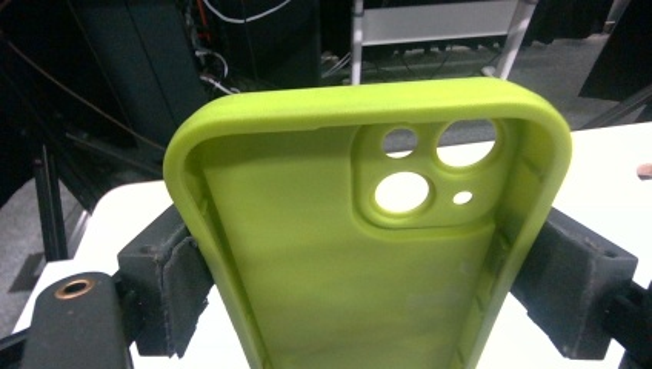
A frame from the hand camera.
> Compare the depth of point (603,299) and point (108,151). Which is farther? Answer in a sentence.
Point (108,151) is the farther one.
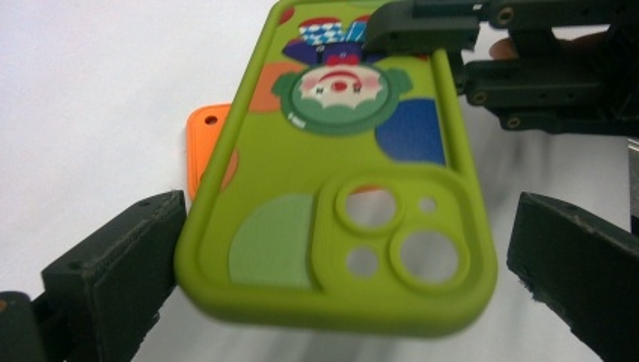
> Compare the depth of the case at pixel (332,219) and point (544,127). Which is farther? Answer in a sentence.
Point (544,127) is the farther one.
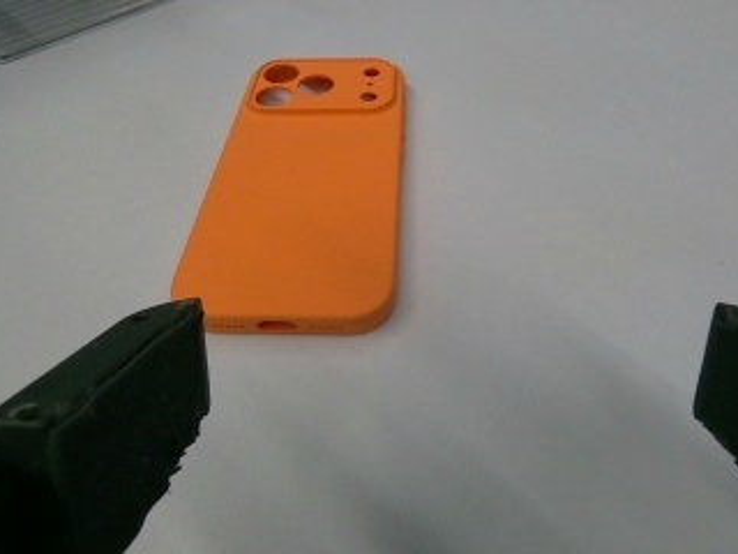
> Compare the depth of point (596,121) and point (566,282). Which is farther? Answer in a sentence.
Point (596,121) is the farther one.
